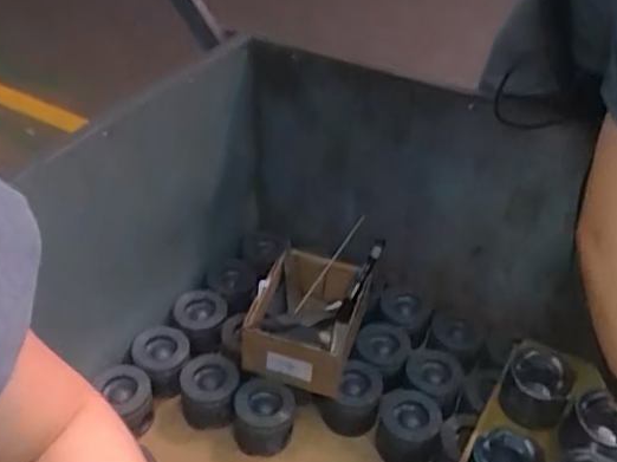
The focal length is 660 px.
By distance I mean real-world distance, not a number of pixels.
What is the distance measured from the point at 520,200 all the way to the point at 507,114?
18.2 cm

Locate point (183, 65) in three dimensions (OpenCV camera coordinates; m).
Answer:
(-0.226, -0.300, 1.196)

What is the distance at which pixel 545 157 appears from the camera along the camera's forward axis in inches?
39.17

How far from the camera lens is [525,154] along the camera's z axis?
99.0 cm

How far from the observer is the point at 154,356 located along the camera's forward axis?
1.052 m

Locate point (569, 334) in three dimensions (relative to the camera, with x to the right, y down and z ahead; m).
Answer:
(0.453, 0.181, 1.152)

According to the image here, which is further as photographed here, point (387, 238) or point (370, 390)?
point (387, 238)

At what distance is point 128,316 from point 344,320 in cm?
50.3

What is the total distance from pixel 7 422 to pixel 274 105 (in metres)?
0.798

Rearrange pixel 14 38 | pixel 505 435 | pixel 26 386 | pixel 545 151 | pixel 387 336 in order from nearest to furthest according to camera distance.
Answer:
1. pixel 26 386
2. pixel 505 435
3. pixel 545 151
4. pixel 387 336
5. pixel 14 38

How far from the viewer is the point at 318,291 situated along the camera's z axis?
3.693 feet

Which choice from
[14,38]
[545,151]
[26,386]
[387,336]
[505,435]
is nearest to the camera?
[26,386]

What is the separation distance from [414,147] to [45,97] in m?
1.050

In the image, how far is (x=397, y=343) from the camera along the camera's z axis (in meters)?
1.094

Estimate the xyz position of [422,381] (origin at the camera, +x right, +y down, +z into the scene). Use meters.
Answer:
(0.179, 0.236, 1.040)

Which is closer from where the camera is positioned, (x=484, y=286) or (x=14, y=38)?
(x=484, y=286)

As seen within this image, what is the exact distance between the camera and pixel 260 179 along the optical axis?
1174 millimetres

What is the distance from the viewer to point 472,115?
0.929m

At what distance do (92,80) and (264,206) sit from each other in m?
0.522

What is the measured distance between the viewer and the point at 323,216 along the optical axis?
118.2 cm

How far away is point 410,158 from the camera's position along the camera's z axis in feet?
3.298

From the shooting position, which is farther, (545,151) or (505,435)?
(545,151)

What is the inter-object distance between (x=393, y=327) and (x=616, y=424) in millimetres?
355
